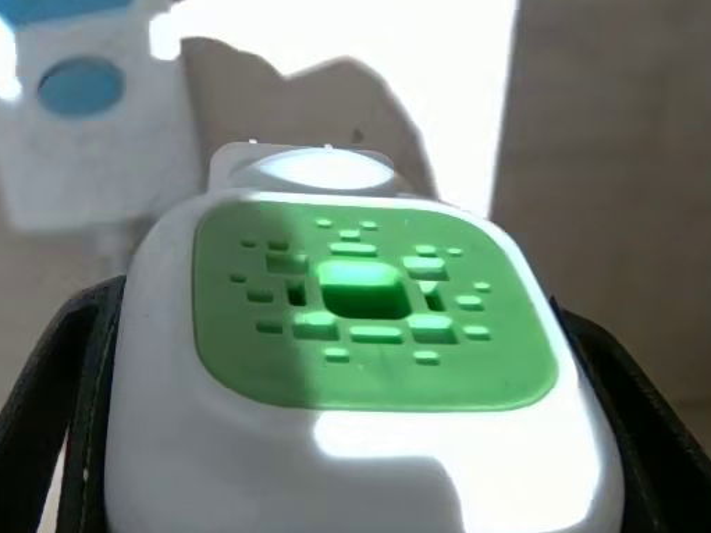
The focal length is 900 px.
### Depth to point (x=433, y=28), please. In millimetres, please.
Approximately 265 mm

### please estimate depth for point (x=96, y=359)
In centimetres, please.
Approximately 9.5 cm

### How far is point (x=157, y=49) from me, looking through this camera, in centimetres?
Approximately 22.7 cm

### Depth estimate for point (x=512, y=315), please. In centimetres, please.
Approximately 9.2 cm

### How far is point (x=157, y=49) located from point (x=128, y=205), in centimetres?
Approximately 4.2 cm

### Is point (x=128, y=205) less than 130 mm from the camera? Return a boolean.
False

